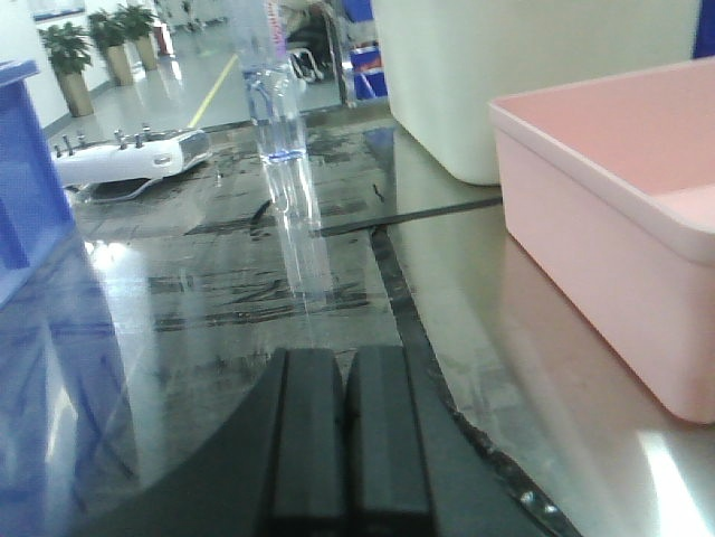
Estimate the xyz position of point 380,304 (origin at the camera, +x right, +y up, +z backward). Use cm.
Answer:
(2.3, -4.0, -36.4)

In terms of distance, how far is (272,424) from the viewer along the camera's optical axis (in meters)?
0.082

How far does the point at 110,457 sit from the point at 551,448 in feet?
0.686

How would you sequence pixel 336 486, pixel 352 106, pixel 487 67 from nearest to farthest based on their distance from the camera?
pixel 336 486
pixel 487 67
pixel 352 106

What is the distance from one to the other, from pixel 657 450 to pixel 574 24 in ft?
1.101

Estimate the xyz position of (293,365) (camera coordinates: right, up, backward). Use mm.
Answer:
(-9, -22, -100)

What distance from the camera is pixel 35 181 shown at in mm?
497

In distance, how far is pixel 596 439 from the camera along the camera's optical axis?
0.247 m

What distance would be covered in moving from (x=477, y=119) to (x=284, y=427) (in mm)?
431

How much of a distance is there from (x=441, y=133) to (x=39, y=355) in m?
0.372

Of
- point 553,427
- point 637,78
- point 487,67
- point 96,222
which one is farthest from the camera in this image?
point 96,222

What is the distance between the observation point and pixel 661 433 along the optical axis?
244 mm

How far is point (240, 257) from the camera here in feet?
1.491

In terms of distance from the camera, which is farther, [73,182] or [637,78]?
[73,182]

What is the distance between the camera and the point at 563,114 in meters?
0.406

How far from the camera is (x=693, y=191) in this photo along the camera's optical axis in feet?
1.425

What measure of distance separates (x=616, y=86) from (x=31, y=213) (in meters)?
0.481

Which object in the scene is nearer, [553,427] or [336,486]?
[336,486]

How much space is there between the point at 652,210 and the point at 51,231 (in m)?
0.490

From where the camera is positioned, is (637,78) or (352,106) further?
(352,106)

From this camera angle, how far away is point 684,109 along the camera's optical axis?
0.415m

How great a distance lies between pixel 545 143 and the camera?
1.028ft

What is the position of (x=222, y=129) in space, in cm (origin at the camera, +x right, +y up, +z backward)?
(-18.5, 17.4, -84.2)
